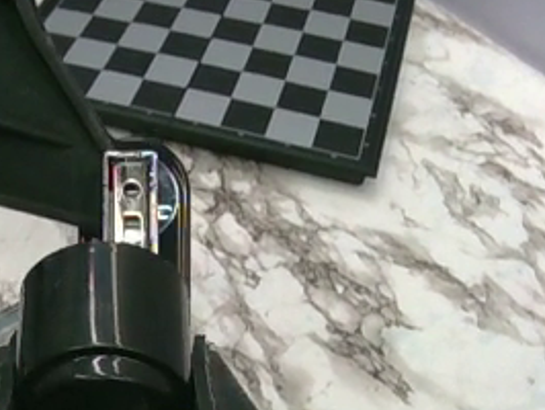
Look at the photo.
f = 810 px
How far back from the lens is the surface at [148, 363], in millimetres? Approximately 114 millimetres
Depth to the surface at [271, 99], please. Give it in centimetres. Approximately 65.0 centimetres
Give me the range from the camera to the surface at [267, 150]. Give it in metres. Approximately 0.612 metres
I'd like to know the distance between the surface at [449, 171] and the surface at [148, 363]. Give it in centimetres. Approximately 55.7 centimetres
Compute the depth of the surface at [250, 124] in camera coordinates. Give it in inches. Approximately 24.6 inches
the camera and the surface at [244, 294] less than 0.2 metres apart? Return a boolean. False
